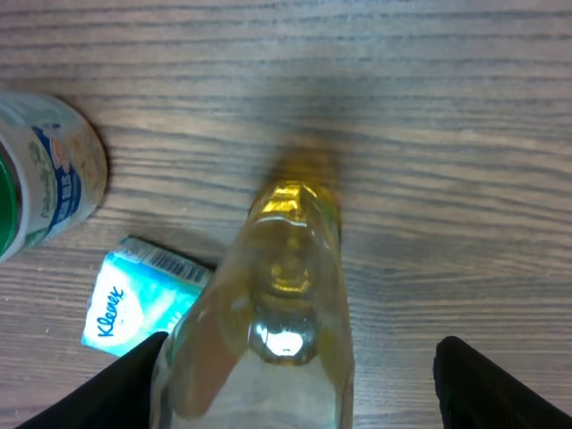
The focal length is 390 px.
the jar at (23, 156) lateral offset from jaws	left: 0.103 metres
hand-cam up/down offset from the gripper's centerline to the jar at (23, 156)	up: 0.033 metres
